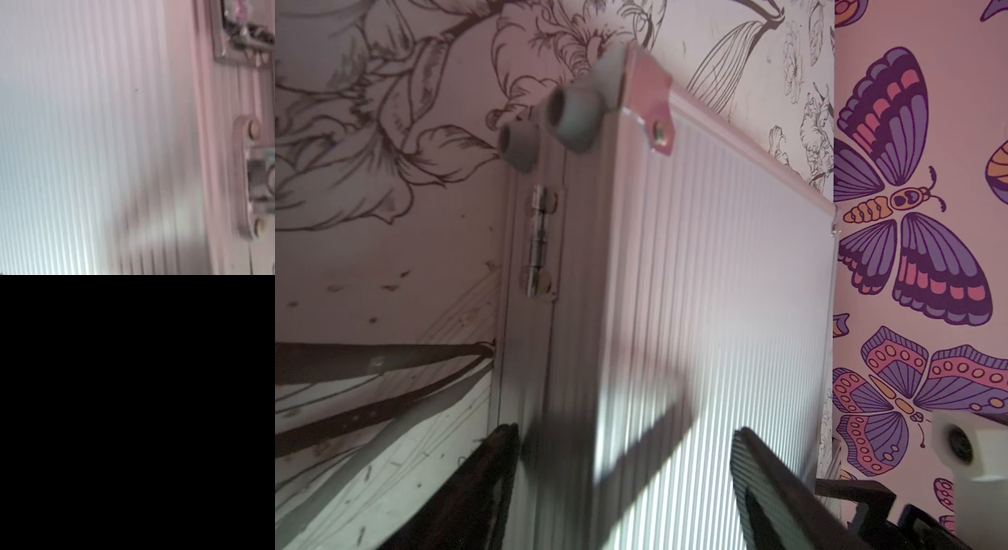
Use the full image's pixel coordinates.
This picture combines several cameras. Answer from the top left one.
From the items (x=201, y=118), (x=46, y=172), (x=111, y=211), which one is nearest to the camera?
(x=201, y=118)

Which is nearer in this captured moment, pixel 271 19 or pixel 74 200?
pixel 271 19

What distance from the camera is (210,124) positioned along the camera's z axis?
8.1cm

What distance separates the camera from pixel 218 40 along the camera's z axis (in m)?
0.08

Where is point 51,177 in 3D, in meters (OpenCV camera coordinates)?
(-0.033, 0.015, 0.127)

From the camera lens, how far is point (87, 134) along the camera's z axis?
0.11 m

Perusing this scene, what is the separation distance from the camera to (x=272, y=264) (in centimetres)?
10.5

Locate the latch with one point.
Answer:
(246, 11)

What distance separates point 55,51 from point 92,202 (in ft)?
0.17

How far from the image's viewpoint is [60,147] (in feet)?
0.40

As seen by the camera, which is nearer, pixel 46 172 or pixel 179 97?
pixel 179 97

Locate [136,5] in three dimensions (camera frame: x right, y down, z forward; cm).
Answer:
(0.0, -3.5, 9.2)

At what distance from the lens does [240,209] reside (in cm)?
8.7

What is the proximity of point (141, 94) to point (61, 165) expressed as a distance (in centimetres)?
4.7

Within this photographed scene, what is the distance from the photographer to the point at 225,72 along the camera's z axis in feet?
0.28

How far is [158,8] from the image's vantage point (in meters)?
0.09

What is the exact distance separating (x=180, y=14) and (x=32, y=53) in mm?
70

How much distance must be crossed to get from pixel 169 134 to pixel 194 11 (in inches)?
1.18
